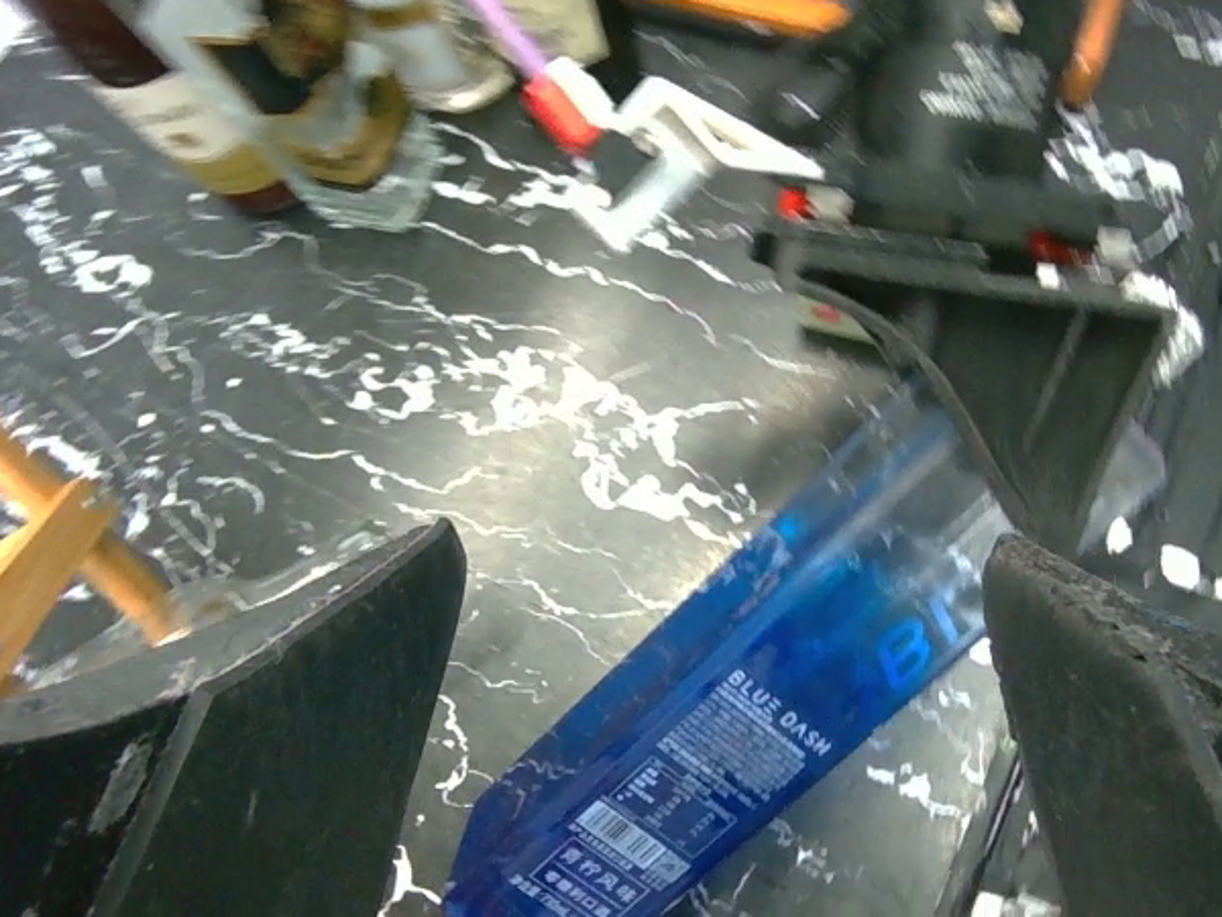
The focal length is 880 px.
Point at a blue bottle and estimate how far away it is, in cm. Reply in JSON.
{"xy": [819, 630], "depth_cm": 26.5}
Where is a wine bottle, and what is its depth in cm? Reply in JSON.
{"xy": [149, 92], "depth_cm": 39.8}
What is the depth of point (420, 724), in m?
0.131
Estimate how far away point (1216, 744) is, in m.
0.078
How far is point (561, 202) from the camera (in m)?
0.475
